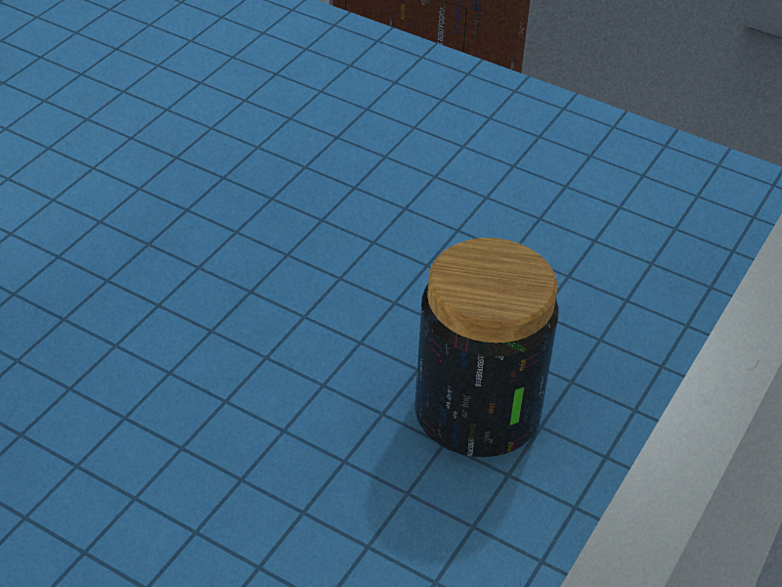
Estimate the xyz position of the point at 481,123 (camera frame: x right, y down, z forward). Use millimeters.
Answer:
(66, -123, 921)

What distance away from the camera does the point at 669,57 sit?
8.545 feet

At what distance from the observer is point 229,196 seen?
855 mm

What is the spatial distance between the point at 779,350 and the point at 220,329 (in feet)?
1.55

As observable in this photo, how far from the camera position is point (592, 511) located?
679 millimetres

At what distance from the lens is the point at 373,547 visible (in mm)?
658

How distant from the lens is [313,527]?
666 mm

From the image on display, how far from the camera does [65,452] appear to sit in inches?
27.41

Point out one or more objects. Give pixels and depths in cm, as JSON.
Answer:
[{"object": "jar", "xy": [485, 346], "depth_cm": 63.8}]

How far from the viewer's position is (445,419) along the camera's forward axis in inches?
26.89

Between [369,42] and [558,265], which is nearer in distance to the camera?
[558,265]

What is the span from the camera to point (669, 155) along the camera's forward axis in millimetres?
901

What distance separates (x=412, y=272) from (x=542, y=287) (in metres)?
0.17

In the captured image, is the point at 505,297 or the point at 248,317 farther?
the point at 248,317

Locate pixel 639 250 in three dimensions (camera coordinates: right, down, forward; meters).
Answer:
(0.162, -0.028, 0.828)

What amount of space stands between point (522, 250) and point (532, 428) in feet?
0.34

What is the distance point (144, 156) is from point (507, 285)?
13.50 inches

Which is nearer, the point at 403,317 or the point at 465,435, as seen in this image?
the point at 465,435
